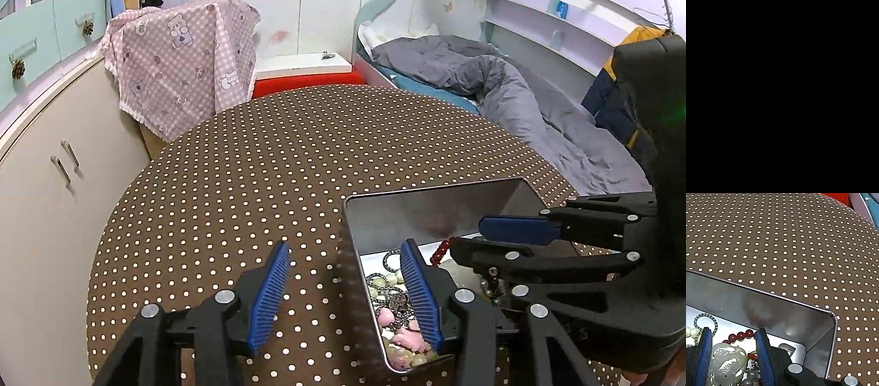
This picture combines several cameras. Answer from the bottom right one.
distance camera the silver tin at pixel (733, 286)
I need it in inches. 4.5in.
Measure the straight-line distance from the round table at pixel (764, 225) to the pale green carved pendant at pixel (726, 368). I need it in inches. 7.6in.
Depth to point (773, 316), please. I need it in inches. 5.3in.
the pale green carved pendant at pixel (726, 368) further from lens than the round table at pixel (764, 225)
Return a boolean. False
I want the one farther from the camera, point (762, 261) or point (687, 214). Point (687, 214).
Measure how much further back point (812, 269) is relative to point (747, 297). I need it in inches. 3.9in.
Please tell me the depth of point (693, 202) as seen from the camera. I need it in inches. 10.6in.
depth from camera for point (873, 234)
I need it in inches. 11.2in.
